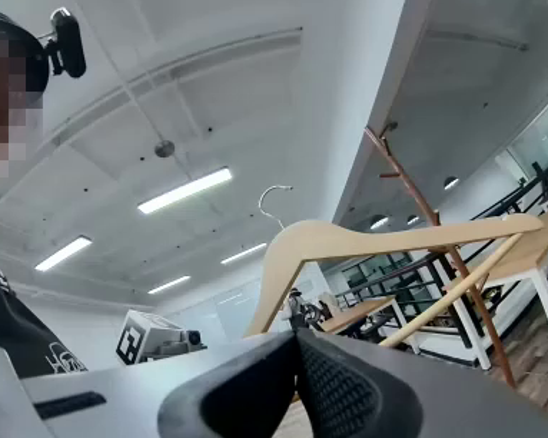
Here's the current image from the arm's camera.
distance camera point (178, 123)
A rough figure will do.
2.4 meters

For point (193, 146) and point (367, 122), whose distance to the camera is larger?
point (193, 146)

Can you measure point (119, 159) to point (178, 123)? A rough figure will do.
0.9 meters

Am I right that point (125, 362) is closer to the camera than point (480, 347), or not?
yes

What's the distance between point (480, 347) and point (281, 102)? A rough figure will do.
3.3 meters

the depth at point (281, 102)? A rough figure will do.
2.7 meters

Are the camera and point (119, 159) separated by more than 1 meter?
yes

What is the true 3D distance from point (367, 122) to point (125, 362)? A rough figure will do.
1.9 meters

